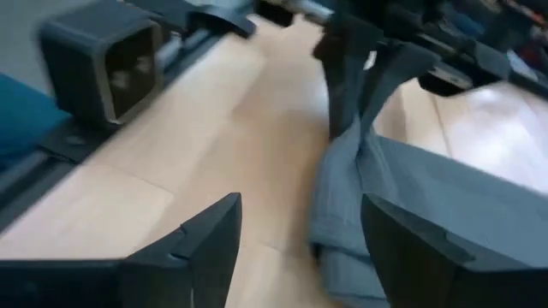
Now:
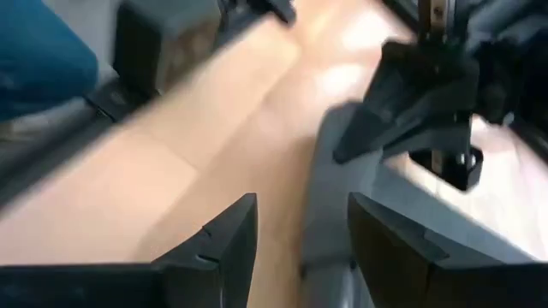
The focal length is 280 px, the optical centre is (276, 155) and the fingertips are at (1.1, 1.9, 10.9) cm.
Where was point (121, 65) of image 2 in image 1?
[66, 103]
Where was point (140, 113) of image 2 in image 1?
[103, 149]
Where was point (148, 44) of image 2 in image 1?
[81, 69]
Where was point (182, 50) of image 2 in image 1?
[124, 69]
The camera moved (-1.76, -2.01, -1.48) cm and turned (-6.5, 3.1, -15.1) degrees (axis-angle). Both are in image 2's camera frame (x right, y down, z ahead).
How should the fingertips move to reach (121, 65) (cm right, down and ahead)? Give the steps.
In image 1: (66, 103)
Lens distortion: small
With the camera's turn undone = (66, 103) rotated by (6.5, -3.1, 15.1) degrees = (59, 6)
Shift in x = 59 - 121 = -62 px
Pixels from centre = 59 - 276 = -217 px
Depth = (focal length · move right - pixels from centre · move ahead) / shift = (280 · (-1.76) - (-217) · (-1.48)) / (-62) = (-492.8 - 321.16) / (-62) = -813.96 / (-62) = 13.1 cm
Right of the camera ≈ -7.4 cm
Down from the camera ≈ -4.3 cm
Offset = (right, down, depth) - fingertips = (-7.4, -4.3, 13.1) - (1.1, 1.9, 10.9) = (-8.5, -6.2, 2.2) cm
Is that point where the fingertips would close? no
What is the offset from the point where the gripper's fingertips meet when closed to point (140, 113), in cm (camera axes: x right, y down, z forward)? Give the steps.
In image 1: (103, 149)
Lens distortion: small
With the camera's turn undone = (103, 149) rotated by (6.5, -3.1, 15.1) degrees = (90, 67)
Shift in x = 90 - 140 = -50 px
Pixels from centre = 90 - 276 = -186 px
Depth = (focal length · move right - pixels from centre · move ahead) / shift = (280 · (-1.76) - (-186) · (-1.48)) / (-50) = (-492.8 - 275.28) / (-50) = -768.08 / (-50) = 15.4 cm
Right of the camera = (x - centre x) · depth / focal length = (140 - 276) · 15.4 / 280 = -7.5 cm
Down from the camera = (y - centre y) · depth / focal length = (113 - 155) · 15.4 / 280 = -2.3 cm
Offset = (right, down, depth) - fingertips = (-7.5, -2.3, 15.4) - (1.1, 1.9, 10.9) = (-8.6, -4.2, 4.5) cm
Is that point where the fingertips would close? no
